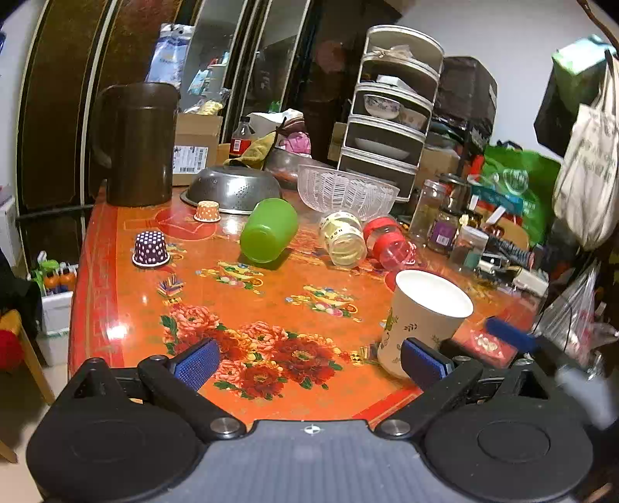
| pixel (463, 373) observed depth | 8.3 cm. |
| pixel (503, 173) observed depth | 92.7 cm. |
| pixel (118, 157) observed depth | 44.1 cm. |
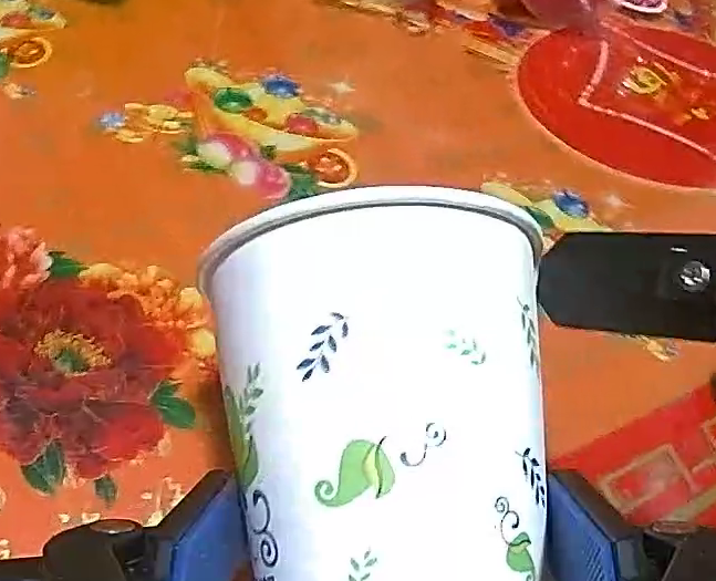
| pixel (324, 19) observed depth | 31.2 cm. |
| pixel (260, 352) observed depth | 14.0 cm. |
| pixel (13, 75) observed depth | 25.5 cm. |
